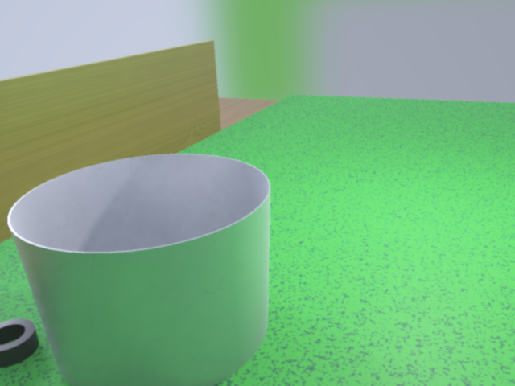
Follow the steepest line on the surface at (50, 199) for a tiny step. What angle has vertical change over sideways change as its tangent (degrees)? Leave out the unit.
87
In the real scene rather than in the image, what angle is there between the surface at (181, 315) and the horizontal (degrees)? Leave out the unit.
87
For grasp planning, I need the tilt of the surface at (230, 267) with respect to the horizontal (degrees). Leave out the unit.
87
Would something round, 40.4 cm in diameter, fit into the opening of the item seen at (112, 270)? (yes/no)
No
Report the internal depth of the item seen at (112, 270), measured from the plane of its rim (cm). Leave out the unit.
14.2
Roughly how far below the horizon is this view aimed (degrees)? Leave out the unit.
22
